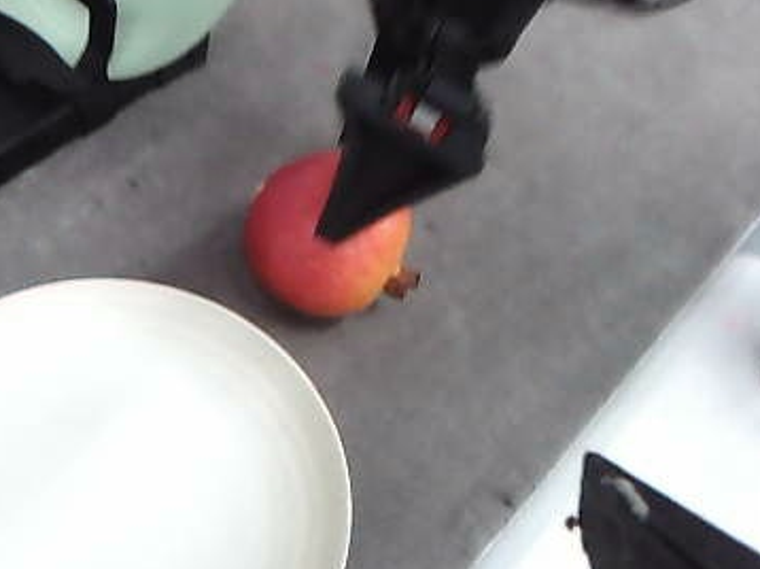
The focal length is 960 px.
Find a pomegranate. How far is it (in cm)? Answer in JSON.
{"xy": [319, 277], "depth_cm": 45.2}
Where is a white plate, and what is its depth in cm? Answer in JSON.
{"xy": [130, 457], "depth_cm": 42.6}
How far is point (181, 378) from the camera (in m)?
0.45
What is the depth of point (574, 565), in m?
0.44
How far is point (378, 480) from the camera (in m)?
0.44
